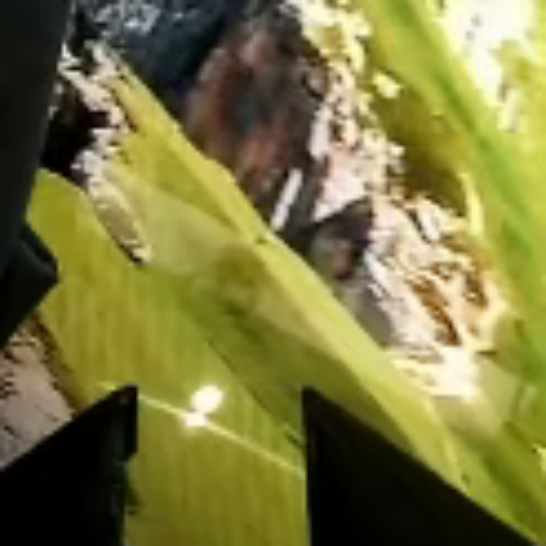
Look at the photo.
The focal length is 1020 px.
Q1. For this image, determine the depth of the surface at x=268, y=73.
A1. 34.0 cm

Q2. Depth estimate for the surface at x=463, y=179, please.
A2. 33.2 cm

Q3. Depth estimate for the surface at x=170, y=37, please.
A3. 34.3 cm

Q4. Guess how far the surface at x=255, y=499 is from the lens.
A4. 37.4 cm

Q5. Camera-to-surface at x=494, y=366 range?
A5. 34.2 cm

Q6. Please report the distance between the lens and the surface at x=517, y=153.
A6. 32.6 cm

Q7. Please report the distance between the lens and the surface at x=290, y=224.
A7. 34.9 cm

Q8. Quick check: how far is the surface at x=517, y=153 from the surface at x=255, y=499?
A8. 15.4 cm

